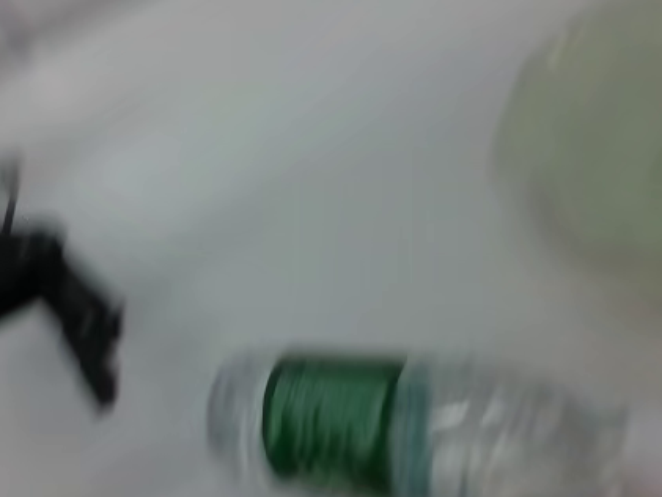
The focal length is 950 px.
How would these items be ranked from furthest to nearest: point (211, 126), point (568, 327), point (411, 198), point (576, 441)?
point (211, 126), point (411, 198), point (568, 327), point (576, 441)

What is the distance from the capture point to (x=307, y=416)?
1.173 ft

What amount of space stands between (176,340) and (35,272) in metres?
0.14

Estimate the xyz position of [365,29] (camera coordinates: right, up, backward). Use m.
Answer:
(0.023, 0.147, -0.643)

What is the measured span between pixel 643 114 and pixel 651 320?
0.13m

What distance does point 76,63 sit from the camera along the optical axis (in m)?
0.73

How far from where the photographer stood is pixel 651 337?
1.323 ft

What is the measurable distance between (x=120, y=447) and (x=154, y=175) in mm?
205

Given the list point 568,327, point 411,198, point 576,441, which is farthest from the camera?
point 411,198

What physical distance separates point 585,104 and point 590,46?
0.100 feet

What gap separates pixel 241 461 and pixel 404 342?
0.331 feet

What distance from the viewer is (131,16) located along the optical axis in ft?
2.50

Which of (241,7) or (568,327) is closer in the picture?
(568,327)

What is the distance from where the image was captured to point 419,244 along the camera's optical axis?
482 millimetres

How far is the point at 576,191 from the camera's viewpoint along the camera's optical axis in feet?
1.52

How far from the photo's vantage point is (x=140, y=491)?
0.42 m

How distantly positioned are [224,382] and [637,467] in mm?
157

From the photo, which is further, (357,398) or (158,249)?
(158,249)

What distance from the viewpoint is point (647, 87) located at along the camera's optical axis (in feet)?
1.62

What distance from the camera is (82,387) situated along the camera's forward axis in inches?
18.99

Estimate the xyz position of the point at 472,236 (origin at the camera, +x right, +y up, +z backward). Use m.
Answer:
(0.070, 0.006, -0.475)

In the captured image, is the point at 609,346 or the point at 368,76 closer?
the point at 609,346

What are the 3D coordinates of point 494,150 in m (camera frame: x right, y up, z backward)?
(0.087, 0.052, -0.514)
